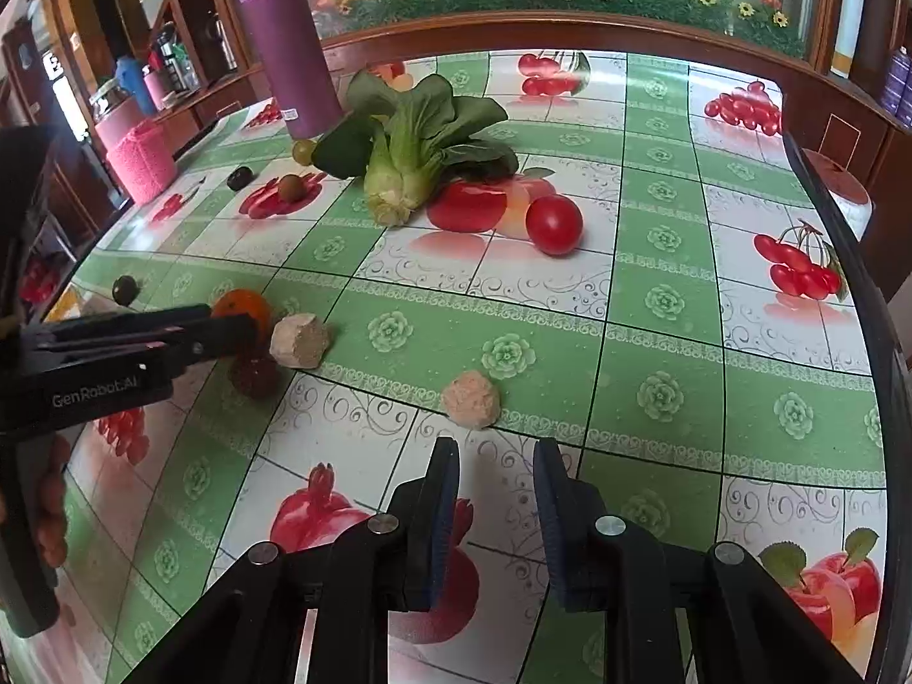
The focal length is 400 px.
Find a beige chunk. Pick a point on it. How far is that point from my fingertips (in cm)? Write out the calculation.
Where the fingertips would meet: pixel (494, 455), depth ≈ 12.9 cm
Beige chunk: pixel (470, 400), depth ≈ 14.7 cm
Forward = object depth − fingertip depth = 14.7 − 12.9 = 1.8 cm
Right of the fingertips ≈ -0.9 cm
Down from the fingertips ≈ -1.6 cm
Total distance = √(forward² + right² + down²) = √(1.8² + (-0.9)² + (-1.6)²) = 2.6 cm
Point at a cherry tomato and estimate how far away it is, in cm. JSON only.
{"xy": [553, 217], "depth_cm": 18.6}
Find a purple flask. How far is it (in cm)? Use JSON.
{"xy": [294, 48], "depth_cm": 26.1}
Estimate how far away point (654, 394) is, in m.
0.15
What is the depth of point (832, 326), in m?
0.16
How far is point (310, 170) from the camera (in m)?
0.29
